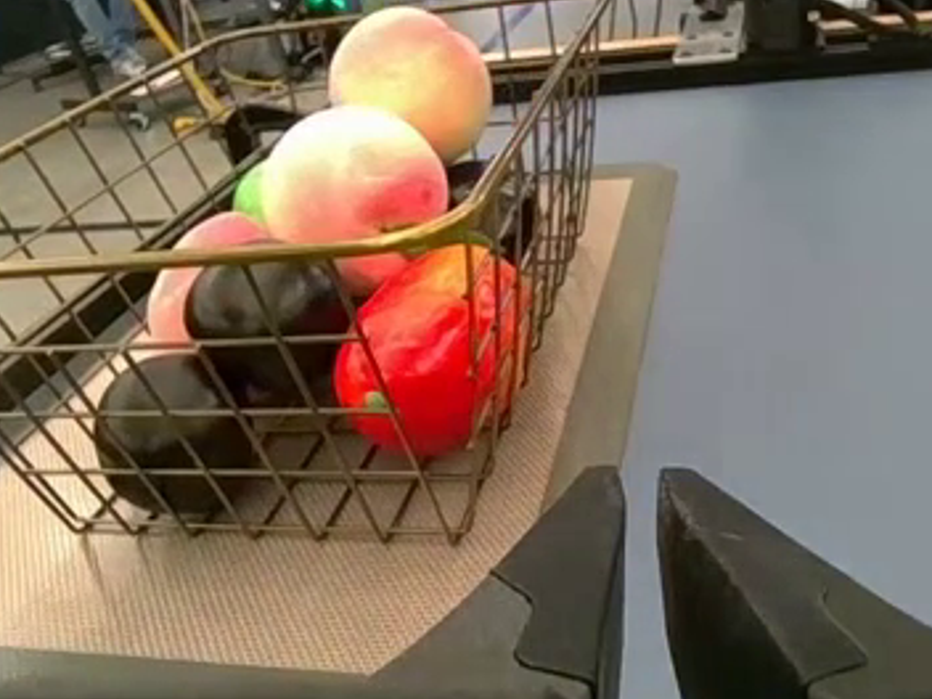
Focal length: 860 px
If a detector's box for the peach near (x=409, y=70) landed squarely on the small dark round fruit near (x=139, y=440), is the box displaced to the left or right of where it belongs? left
After mirroring the image left-to-right, would the peach sit to the left or right of the small dark round fruit near (x=139, y=440)? left
If this image were a map with north pointing up, which of the peach or the small dark round fruit near (x=139, y=440) would lie further north? the peach
